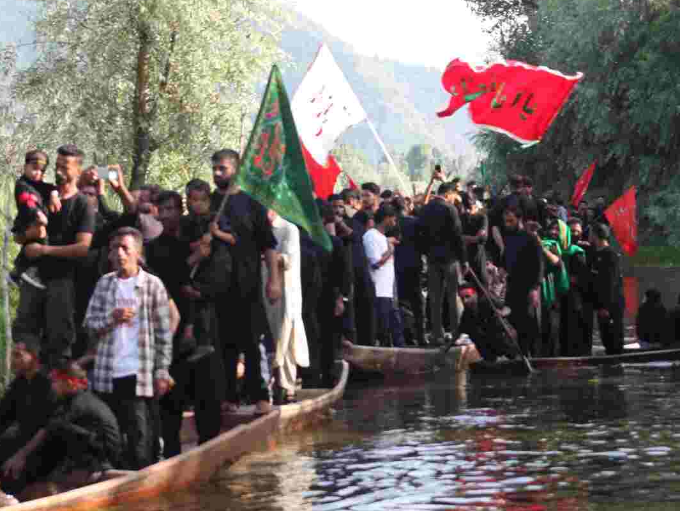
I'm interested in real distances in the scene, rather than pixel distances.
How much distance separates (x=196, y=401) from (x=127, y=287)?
1917 millimetres

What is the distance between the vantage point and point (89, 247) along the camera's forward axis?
14219mm

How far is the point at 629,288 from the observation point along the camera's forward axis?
142 ft

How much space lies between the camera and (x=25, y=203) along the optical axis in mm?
14158

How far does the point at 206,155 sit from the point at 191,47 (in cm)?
224

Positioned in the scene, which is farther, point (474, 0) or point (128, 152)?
point (474, 0)

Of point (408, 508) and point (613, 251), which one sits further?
point (613, 251)

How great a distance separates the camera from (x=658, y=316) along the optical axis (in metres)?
22.6

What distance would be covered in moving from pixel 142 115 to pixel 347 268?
784 inches

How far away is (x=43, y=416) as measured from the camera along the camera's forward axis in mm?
11795

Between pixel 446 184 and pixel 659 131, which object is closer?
pixel 446 184

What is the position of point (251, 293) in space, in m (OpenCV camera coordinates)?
(-0.67, 0.29, 14.40)

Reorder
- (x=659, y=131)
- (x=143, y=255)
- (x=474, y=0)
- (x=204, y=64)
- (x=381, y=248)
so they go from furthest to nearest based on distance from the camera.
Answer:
(x=474, y=0), (x=659, y=131), (x=204, y=64), (x=381, y=248), (x=143, y=255)

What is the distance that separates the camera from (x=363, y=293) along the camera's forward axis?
68.8 ft

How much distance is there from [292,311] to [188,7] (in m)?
22.0

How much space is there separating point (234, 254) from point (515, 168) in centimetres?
4352

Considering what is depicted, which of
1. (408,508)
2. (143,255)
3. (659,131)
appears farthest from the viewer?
(659,131)

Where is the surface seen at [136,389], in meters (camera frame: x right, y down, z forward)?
(-1.31, 0.86, 12.16)

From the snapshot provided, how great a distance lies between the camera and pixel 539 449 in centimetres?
1456

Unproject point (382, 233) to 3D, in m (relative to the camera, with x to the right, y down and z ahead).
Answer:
(0.49, -0.26, 21.68)

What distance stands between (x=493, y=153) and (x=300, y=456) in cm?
4508

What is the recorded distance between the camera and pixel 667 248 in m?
55.7

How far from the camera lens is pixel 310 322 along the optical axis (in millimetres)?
17640
